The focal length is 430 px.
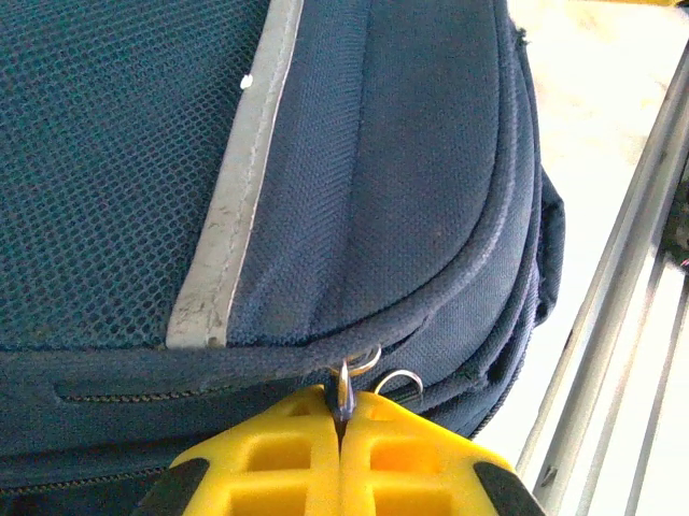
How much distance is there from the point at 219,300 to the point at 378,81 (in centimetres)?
7.6

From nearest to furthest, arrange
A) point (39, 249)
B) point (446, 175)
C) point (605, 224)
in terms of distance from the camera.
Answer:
point (39, 249), point (446, 175), point (605, 224)

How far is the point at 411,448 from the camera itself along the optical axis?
0.237 ft

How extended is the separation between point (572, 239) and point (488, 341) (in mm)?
217

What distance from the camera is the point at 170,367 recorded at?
0.074 meters

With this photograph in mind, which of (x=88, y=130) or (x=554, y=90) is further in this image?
(x=554, y=90)

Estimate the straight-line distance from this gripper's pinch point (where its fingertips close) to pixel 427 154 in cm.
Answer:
6.4

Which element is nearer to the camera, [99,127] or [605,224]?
[99,127]

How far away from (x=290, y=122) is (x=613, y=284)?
0.943ft

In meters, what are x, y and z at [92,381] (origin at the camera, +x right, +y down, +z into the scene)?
(-0.044, 0.022, 0.076)

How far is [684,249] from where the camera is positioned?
0.316 m

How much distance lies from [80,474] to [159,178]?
0.211ft

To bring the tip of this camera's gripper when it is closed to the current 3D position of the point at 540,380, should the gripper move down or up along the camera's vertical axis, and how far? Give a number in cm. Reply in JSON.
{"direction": "down", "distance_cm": 3.4}

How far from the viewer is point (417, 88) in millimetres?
113

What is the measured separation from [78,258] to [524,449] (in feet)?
0.763

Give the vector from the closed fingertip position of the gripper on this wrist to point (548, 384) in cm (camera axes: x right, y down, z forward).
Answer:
(12.1, 3.7, 14.9)

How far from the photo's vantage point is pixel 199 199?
0.087 m

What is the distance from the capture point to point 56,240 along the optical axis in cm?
7.9

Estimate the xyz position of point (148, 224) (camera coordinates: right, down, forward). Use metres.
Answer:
(-0.037, -0.007, 0.083)

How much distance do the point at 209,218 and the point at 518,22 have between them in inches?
14.73

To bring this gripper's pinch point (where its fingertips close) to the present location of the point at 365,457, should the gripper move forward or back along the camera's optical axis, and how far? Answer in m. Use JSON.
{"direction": "back", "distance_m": 0.028}

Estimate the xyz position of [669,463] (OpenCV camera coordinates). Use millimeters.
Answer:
(203, 124, 256)

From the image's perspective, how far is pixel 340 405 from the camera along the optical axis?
8.1cm

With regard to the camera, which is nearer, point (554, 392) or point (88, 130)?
point (88, 130)

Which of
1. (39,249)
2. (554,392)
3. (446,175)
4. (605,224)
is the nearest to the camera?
(39,249)

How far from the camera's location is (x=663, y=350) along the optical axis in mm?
288

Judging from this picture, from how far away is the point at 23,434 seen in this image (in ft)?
0.272
